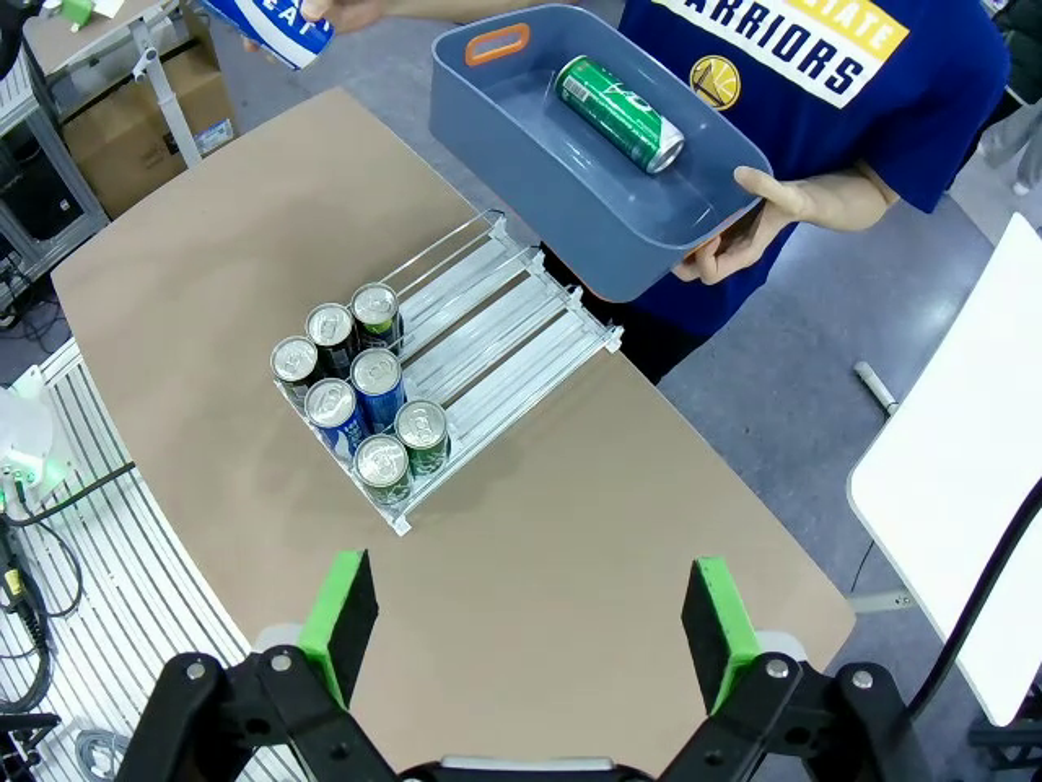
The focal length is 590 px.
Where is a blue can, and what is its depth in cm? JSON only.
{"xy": [375, 370], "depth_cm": 57.2}
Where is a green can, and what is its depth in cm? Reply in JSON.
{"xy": [595, 93], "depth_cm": 49.8}
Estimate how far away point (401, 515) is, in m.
0.651
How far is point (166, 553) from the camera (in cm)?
72.7
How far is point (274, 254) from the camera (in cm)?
76.5
